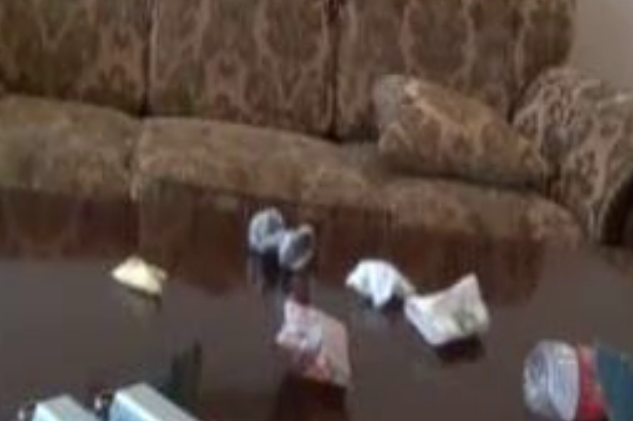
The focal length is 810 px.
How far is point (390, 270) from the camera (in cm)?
112.9
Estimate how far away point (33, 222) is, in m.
1.18
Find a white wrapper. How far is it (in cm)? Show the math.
Position in the image: (454, 315)
Endpoints: (416, 328), (481, 303)
Apparent span = sqrt((481 - 416)**2 + (328 - 303)**2) = 70 px
Real span ~ 8.8 cm
Depth = focal length * real span / apparent span = 810 * 8.8 / 70 = 101.8 cm
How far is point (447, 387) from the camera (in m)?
0.93
